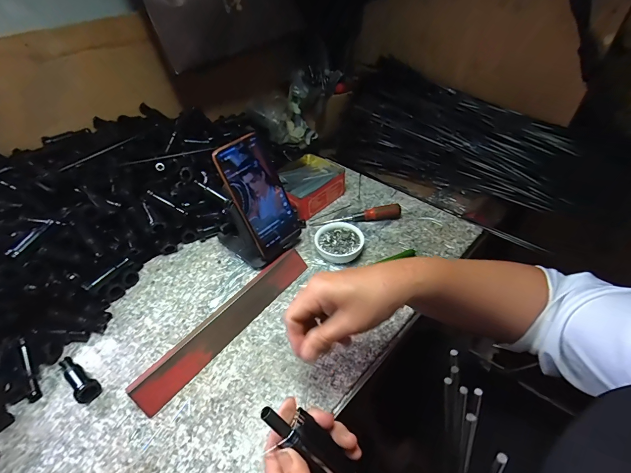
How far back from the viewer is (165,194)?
518 millimetres

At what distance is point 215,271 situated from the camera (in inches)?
19.28

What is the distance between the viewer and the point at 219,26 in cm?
58.0

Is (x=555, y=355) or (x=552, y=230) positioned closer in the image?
(x=555, y=355)

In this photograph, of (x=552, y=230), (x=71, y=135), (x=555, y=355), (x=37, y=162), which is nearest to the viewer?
(x=555, y=355)

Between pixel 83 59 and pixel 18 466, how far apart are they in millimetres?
586

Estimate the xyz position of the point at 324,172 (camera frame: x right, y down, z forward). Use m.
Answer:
(0.018, -0.125, 0.630)

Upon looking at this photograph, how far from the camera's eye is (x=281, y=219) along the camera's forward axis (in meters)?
0.486

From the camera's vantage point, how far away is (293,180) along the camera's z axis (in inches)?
23.33

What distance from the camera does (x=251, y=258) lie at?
48.4cm

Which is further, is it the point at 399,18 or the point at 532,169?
the point at 399,18

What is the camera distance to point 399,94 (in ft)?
2.357

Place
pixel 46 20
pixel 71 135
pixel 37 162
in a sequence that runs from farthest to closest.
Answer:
pixel 46 20, pixel 71 135, pixel 37 162

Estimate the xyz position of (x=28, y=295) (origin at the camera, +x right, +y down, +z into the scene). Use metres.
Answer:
(-0.353, 0.072, 0.400)

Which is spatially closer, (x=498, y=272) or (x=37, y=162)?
(x=498, y=272)

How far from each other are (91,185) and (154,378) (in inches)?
12.89

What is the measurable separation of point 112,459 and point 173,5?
0.635 metres

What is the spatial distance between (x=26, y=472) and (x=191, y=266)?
27.4 cm

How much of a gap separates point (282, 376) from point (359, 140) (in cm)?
55.0

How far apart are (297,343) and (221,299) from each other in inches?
7.41

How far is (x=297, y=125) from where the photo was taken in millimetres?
849

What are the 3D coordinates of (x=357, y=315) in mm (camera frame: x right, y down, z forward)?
(37, 69, 283)

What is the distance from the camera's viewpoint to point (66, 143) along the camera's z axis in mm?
548
